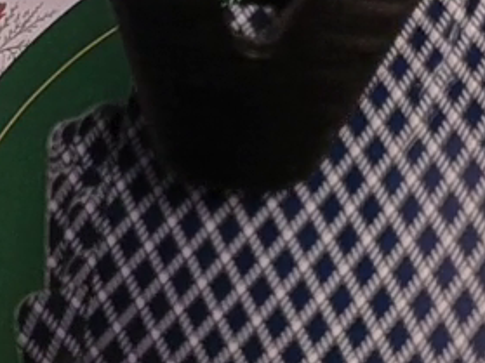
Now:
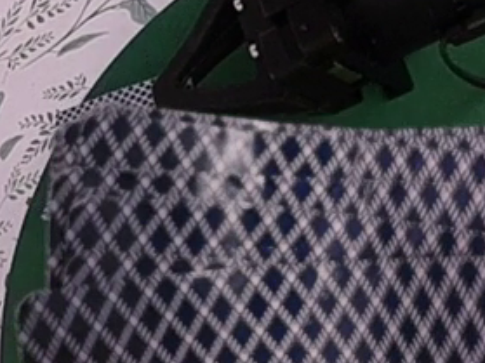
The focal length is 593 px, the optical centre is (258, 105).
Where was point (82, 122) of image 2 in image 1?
moved
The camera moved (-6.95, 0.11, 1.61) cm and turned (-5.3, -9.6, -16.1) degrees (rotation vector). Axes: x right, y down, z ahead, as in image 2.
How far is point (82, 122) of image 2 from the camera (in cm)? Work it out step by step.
Match in image 1: it moved, so can't triangulate
Estimated depth: about 6.7 cm
